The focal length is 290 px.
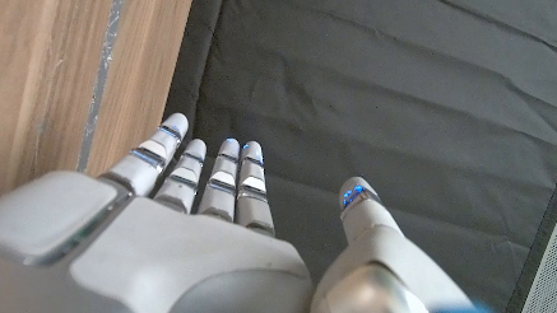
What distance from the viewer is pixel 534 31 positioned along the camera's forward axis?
570 mm

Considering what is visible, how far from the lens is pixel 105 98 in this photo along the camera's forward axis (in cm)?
25.6

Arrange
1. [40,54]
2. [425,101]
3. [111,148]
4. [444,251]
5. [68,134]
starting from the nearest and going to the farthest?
[40,54] < [68,134] < [111,148] < [425,101] < [444,251]

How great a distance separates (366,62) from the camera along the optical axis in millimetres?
530

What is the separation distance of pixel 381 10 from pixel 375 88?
12.8cm

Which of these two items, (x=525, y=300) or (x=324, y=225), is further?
(x=525, y=300)

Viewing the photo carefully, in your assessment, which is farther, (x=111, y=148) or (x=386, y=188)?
(x=386, y=188)

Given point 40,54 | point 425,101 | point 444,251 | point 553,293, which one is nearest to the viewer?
point 40,54

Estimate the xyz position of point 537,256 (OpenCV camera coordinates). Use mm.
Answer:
(542, 193, 646)

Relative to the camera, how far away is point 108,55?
0.788ft

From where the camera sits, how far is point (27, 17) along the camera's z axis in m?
0.14

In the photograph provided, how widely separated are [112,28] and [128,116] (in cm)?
11.5

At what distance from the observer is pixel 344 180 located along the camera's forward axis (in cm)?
55.4

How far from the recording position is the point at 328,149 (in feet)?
1.78

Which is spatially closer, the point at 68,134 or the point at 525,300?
the point at 68,134

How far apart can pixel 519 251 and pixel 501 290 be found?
86 mm

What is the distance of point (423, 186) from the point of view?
0.58 meters

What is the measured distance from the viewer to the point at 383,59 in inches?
21.00

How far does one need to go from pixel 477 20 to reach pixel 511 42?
0.08 m

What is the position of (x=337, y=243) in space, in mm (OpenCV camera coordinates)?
(112, 157, 572)

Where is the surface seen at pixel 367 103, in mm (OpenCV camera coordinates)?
(164, -92, 541)

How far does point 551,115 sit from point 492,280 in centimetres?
33.1

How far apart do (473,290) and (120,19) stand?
0.77 m
